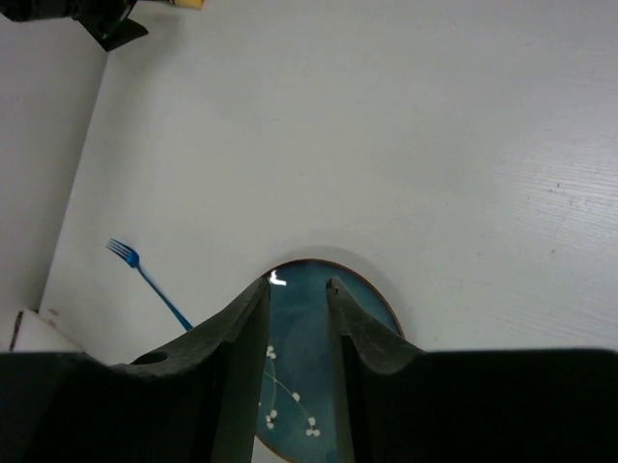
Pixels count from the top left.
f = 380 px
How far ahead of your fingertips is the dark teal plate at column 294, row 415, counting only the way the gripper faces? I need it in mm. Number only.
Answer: 33
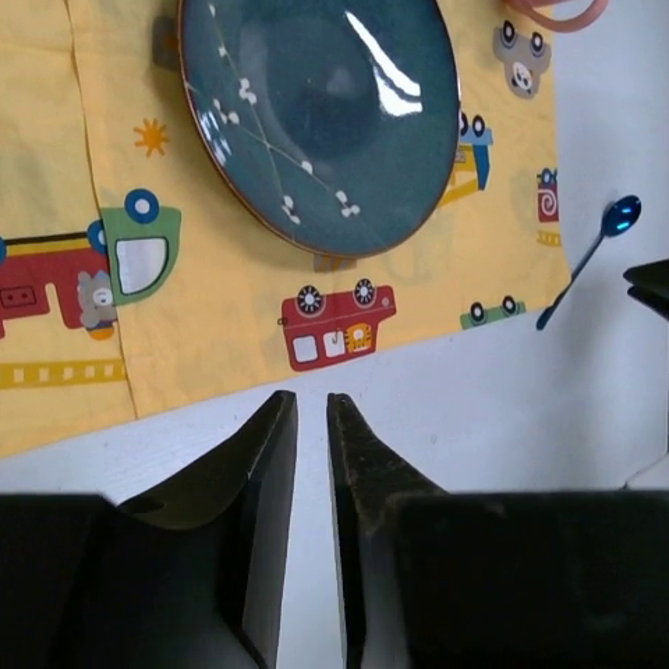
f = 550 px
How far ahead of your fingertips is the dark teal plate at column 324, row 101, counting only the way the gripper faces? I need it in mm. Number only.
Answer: 257
